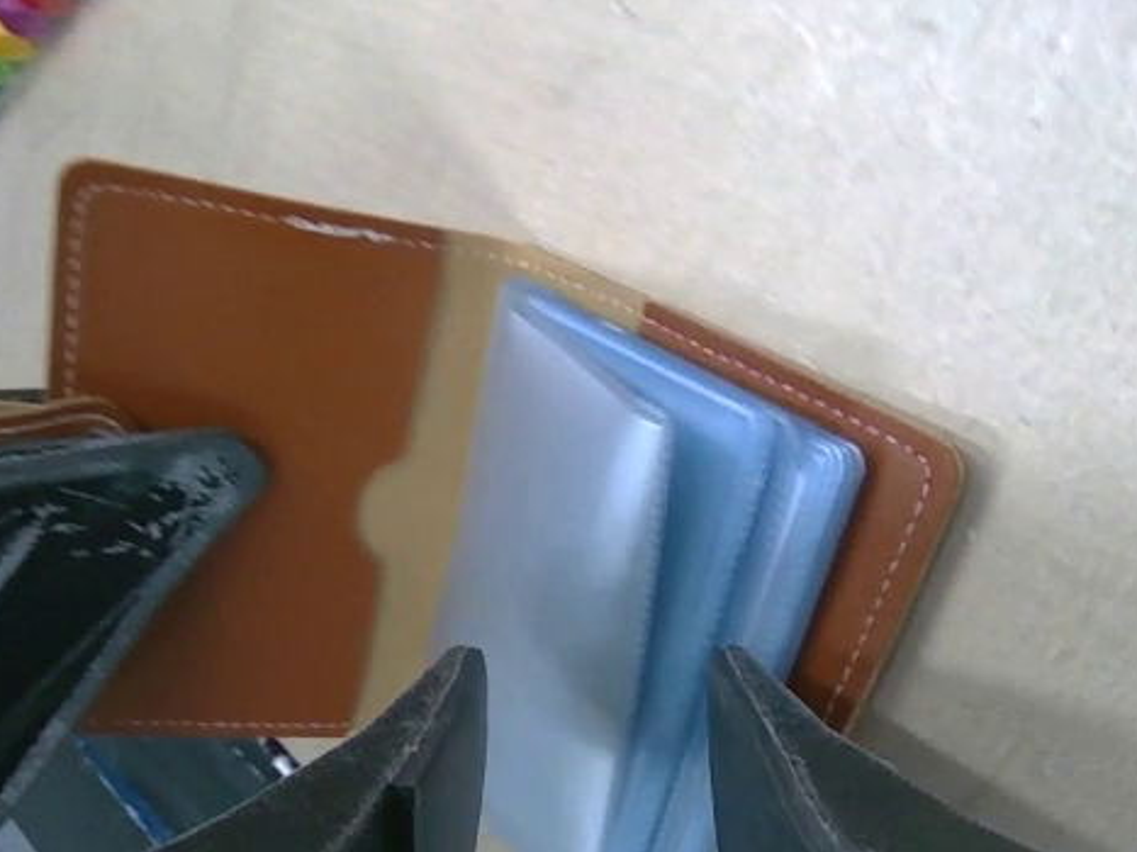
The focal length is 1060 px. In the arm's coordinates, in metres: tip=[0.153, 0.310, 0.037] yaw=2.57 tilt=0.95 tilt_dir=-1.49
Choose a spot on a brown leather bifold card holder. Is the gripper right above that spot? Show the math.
Brown leather bifold card holder: pixel (266, 317)
Spot straight below the gripper: (650, 649)
Gap right in the image ≈ -0.062 m
Gap up in the image ≈ 0.050 m
Image right, in the arm's axes = (cos(yaw), sin(yaw)) = (cos(2.57), sin(2.57)) = (-0.841, 0.541)
Image up, in the arm's axes = (-sin(yaw), cos(yaw)) = (-0.541, -0.841)
Move = gap right × image right + gap up × image up = -0.062 × (-0.841, 0.541) + 0.050 × (-0.541, -0.841) = (0.025, -0.076) m
New position = tip + move = (0.153, 0.310) + (0.025, -0.076) = (0.178, 0.234) m
Distance to move = √(0.025² + (-0.076)²) = 0.080 m
Lined up (within 0.02 m)? 0.080 ≥ 0.02, so no
